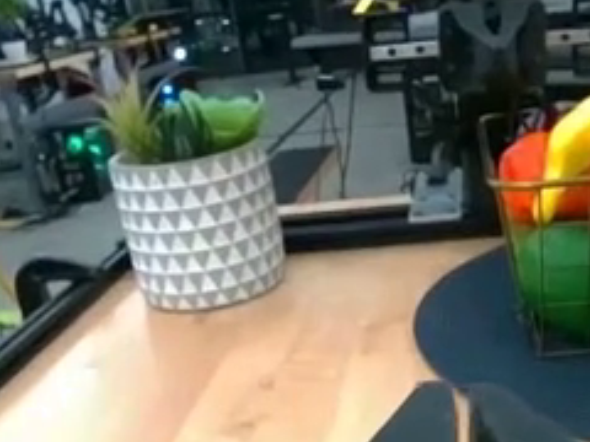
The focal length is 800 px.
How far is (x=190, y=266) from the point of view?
65.9 centimetres

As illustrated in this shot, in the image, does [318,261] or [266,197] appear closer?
[266,197]

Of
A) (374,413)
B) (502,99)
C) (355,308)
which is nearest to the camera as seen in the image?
(374,413)

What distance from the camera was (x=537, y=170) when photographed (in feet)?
1.55

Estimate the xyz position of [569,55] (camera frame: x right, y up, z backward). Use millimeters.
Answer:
(195, 118, -558)

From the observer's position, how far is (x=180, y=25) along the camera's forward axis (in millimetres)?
6026

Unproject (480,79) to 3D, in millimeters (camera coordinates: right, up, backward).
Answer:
(122, 91, -518)

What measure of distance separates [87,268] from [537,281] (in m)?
0.43

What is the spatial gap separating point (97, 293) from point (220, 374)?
0.754 feet

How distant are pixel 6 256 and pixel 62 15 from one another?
241.1cm

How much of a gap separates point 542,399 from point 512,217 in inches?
4.76

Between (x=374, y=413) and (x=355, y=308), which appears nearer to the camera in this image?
(x=374, y=413)

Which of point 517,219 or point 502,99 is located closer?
point 517,219

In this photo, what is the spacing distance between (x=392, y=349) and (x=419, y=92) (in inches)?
10.19

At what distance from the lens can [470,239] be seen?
73.3 cm

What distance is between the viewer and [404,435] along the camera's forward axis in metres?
0.08

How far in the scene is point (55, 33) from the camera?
586.9 centimetres

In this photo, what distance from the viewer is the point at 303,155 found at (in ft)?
16.57

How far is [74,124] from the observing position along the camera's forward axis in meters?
5.24

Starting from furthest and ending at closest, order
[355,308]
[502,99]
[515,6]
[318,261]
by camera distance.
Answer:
[318,261], [502,99], [355,308], [515,6]

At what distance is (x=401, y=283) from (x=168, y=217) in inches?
7.73

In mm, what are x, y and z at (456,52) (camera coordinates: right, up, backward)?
(112, 116, -552)

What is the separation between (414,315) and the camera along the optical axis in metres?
0.58
